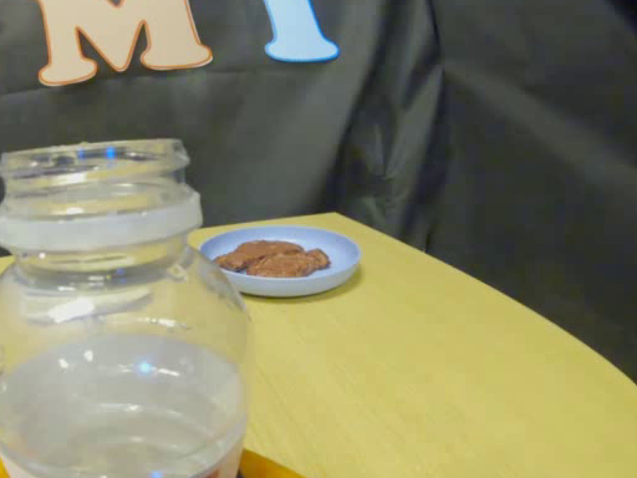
**As seen in the photo, which lies farther from the camera: the pale blue plate located at 286,288 or the table located at 426,386?**
the pale blue plate

**How far does the camera sit from point 432,402? Roughly is fine. Say it as you would aloud.**
ten inches

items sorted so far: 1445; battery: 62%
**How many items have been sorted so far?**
So far, 1445 items have been sorted.

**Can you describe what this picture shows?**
An open clear container stands in front of a pale blue plate holding brown pieces of food, with a dark cloth and cut-out letters behind.

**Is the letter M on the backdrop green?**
No, it's a pale tan or peach colour.

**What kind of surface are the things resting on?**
A light yellowish wooden table.

